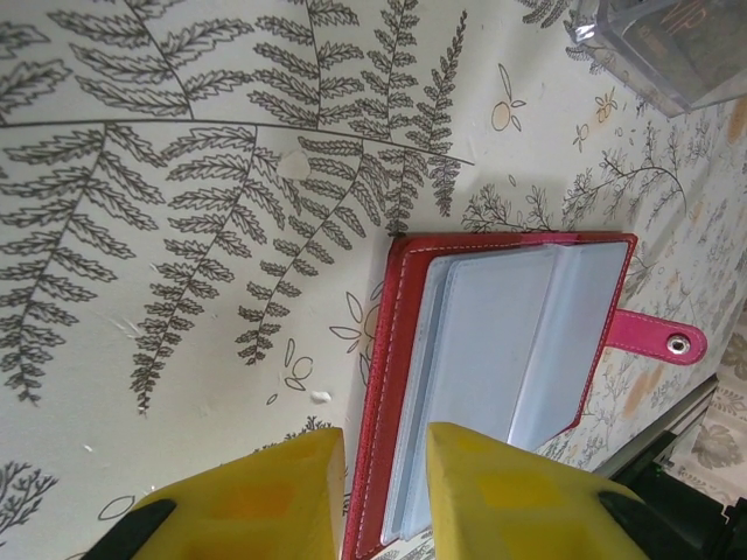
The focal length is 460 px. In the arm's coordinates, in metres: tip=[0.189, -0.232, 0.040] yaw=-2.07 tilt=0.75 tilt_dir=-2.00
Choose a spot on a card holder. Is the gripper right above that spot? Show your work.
Card holder: at (393, 351)
Going straight down, the gripper lands at: (310, 389)
Gap right in the picture ≈ 0.022 m
Gap up in the picture ≈ 0.005 m
Picture right, in the arm's axes = (cos(yaw), sin(yaw)) = (cos(-2.07), sin(-2.07)) = (-0.479, -0.878)
Picture up, in the arm's axes = (-sin(yaw), cos(yaw)) = (0.878, -0.479)
Move = gap right · picture right + gap up · picture up = 0.022 · (-0.479, -0.878) + 0.005 · (0.878, -0.479) = (-0.006, -0.022) m
New position = tip + move = (0.189, -0.232) + (-0.006, -0.022) = (0.183, -0.254) m
Distance to move = √((-0.006)² + (-0.022)²) = 0.023 m
Lined up (within 0.02 m)? 0.023 ≥ 0.02, so no
